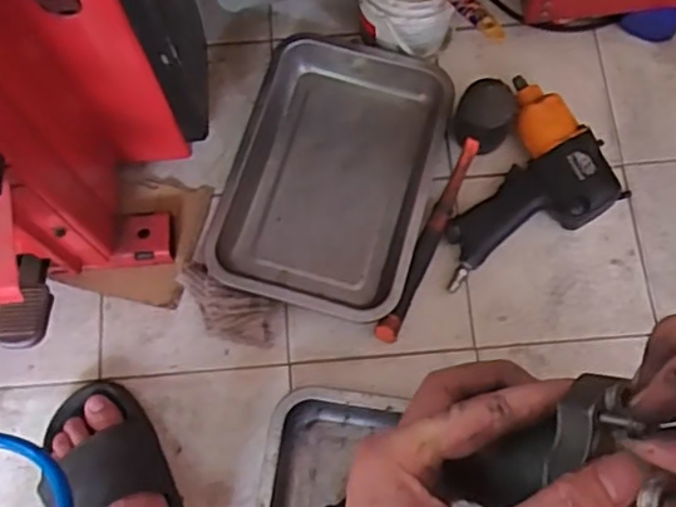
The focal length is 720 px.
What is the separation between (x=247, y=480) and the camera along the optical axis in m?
0.738

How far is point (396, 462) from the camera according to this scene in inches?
10.16

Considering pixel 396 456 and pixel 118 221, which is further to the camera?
pixel 118 221

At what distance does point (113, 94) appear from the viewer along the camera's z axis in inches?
27.76

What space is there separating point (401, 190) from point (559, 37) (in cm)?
29.4

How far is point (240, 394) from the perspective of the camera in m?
0.770

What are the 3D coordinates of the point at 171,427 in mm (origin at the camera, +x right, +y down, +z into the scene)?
(-175, 182, 764)

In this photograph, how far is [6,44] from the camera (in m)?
0.557

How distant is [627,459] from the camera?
23.6cm

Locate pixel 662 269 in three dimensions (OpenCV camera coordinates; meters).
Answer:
(0.366, 0.018, 0.801)

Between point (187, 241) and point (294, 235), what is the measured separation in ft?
0.393

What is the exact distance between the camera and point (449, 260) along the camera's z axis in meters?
0.802

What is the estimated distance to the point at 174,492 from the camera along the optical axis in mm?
741

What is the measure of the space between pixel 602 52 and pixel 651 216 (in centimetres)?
22.6

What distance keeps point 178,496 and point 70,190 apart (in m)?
0.323

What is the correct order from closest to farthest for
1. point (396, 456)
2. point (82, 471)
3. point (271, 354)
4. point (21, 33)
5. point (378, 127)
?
point (396, 456)
point (21, 33)
point (82, 471)
point (271, 354)
point (378, 127)

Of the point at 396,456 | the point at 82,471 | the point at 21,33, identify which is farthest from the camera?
the point at 82,471

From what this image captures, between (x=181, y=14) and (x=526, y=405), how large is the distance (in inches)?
20.65

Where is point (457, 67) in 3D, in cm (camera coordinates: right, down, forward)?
(14.9, -23.3, 90.0)

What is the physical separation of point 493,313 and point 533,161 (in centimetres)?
17.6

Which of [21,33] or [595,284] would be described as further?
[595,284]

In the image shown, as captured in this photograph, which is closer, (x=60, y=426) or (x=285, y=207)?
(x=60, y=426)

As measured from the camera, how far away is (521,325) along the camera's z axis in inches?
31.18
